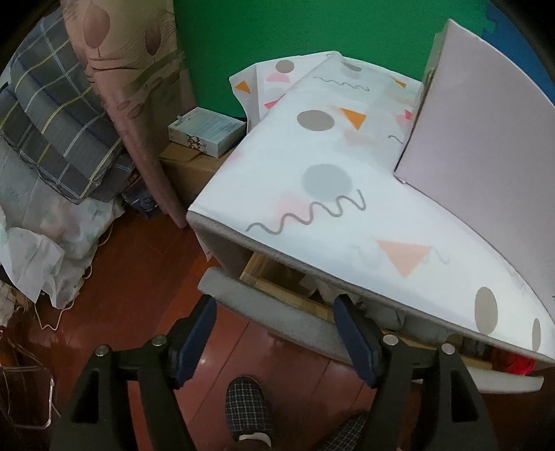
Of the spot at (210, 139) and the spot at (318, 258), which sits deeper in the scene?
the spot at (210, 139)
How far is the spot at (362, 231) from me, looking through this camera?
0.110 metres
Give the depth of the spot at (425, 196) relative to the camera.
0.116 metres
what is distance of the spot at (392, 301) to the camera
0.094 metres
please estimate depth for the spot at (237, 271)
0.217 metres
